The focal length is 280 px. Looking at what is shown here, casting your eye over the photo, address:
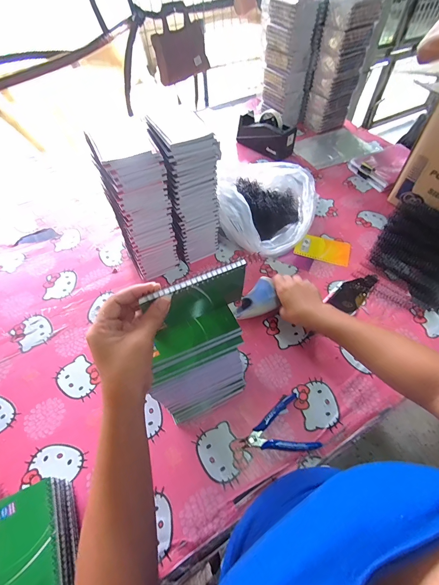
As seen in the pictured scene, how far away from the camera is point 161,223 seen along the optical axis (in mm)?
569

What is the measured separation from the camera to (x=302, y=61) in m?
0.949

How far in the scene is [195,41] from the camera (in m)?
1.533

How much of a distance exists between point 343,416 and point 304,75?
1081 mm

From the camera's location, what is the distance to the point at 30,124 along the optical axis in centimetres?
136.9

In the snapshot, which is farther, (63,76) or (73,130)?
(73,130)

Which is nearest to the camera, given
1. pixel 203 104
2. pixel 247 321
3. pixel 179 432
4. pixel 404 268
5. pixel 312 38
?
pixel 179 432

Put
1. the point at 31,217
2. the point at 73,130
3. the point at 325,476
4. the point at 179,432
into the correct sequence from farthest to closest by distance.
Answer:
the point at 73,130 > the point at 31,217 > the point at 179,432 > the point at 325,476

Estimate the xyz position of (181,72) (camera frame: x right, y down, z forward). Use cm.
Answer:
(-21.1, -122.2, 157.7)

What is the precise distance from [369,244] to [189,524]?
2.267 feet

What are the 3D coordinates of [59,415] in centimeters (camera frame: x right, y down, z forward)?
(-27.8, 21.4, 49.3)

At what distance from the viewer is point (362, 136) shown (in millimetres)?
1056

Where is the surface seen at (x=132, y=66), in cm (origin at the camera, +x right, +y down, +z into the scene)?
(-44.1, -114.6, 144.2)

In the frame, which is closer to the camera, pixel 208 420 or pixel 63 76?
pixel 208 420

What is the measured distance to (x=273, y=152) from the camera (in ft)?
3.068

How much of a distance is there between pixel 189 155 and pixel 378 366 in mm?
448

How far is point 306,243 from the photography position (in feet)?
2.372

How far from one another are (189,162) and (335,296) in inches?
16.03

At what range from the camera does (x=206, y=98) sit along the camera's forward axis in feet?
5.763

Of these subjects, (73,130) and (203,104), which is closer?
(73,130)

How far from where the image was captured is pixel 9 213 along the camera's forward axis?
817mm

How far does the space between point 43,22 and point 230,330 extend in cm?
169.4

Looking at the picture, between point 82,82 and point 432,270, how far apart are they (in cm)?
168.3
